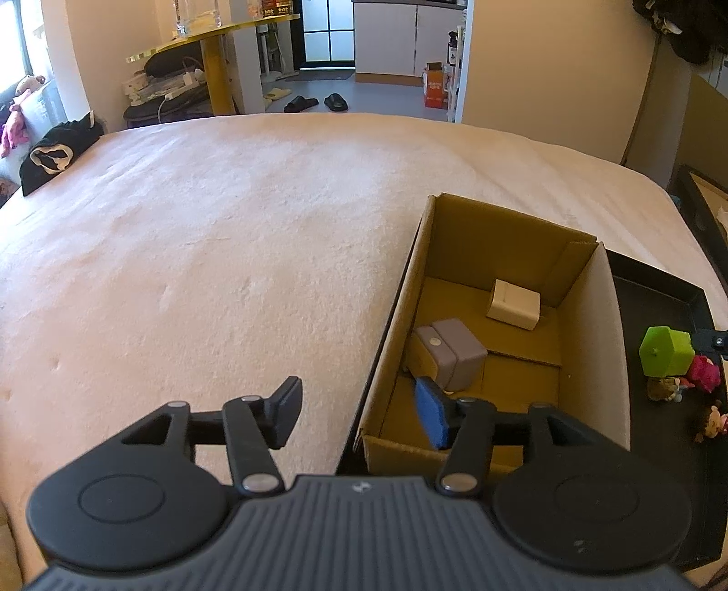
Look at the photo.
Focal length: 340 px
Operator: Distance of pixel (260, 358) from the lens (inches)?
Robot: 10.6in.
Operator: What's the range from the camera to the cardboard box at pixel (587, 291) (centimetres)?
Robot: 22.6cm.
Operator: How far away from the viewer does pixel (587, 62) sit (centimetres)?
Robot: 94.2cm.
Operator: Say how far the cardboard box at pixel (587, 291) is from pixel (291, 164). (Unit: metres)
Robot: 0.440m.
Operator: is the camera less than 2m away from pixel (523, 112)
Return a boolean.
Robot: True
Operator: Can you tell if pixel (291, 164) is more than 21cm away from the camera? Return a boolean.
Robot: True
